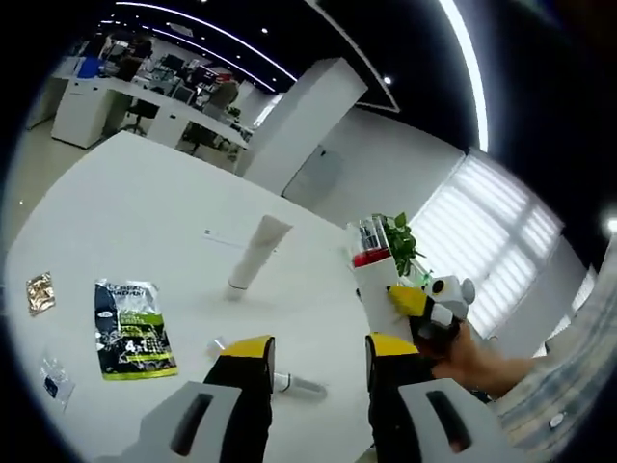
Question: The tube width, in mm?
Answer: 41 mm

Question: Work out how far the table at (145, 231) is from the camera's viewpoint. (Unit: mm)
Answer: 305 mm

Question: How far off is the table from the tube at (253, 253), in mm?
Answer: 248 mm

